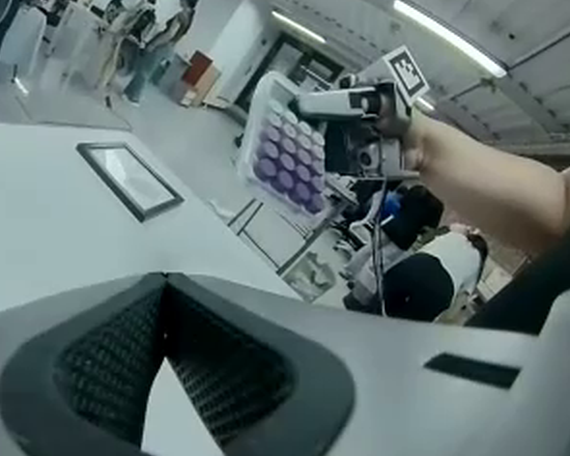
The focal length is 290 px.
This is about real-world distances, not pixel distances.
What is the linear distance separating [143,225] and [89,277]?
0.541 feet

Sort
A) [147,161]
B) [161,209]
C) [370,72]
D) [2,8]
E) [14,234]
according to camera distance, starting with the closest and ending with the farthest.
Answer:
[14,234]
[370,72]
[161,209]
[147,161]
[2,8]

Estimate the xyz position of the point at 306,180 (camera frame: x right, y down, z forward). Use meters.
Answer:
(0.020, -0.041, 0.273)

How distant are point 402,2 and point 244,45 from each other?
8.818ft

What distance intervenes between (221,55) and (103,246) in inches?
186.17

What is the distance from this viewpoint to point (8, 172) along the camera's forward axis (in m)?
0.285

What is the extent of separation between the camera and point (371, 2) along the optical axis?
2.972 m

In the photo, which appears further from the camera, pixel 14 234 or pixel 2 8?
pixel 2 8

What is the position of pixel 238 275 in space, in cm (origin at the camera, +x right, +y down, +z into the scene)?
(-8.4, 9.2, 58.4)

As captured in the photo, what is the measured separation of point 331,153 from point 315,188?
5.55 inches

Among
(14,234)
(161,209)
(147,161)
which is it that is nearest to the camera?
(14,234)

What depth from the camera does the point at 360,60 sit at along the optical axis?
4.480 m

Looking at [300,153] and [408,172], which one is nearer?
[300,153]

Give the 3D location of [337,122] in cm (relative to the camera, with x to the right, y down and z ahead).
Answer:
(7.3, -13.0, 38.0)

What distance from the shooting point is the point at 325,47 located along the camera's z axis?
4313 millimetres

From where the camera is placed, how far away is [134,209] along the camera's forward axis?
0.466 m

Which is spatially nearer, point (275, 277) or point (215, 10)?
point (275, 277)

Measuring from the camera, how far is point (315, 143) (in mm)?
300

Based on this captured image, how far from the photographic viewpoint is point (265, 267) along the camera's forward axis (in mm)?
679

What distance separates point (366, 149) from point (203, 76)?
4.611 m

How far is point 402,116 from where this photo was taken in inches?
13.87

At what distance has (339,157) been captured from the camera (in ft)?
1.318

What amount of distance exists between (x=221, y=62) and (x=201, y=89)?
0.565 metres
